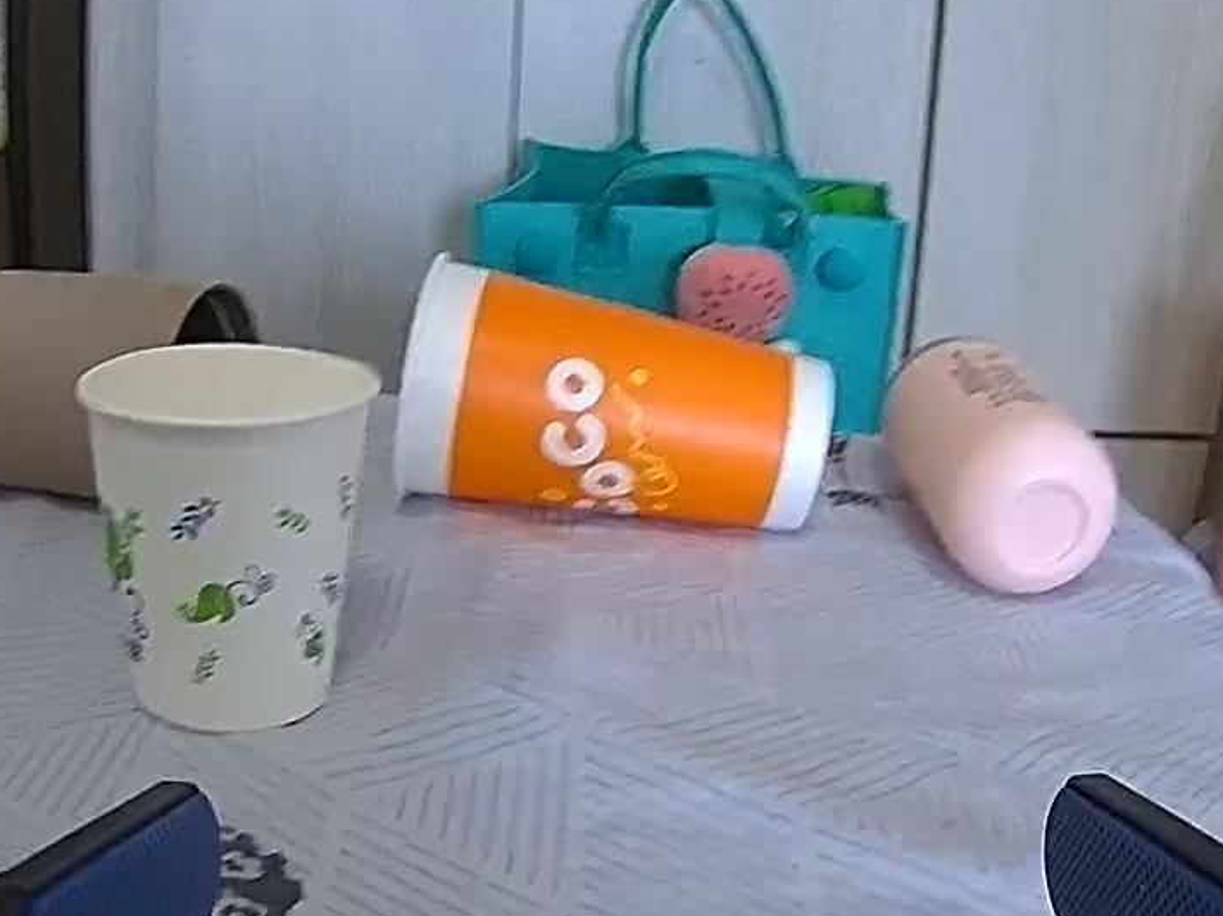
In this picture, the pink bottle is positioned, with respect to the teal felt bag @ (589, 219), to the right.
The orange cup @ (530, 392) is the target; the vertical direction the teal felt bag @ (589, 219) needs to travel in the image is down.
The orange cup lies, in relation to the pink bottle, on the left side of it in the image.
toward the orange cup, the camera-relative depth direction for the teal felt bag @ (589, 219): closer
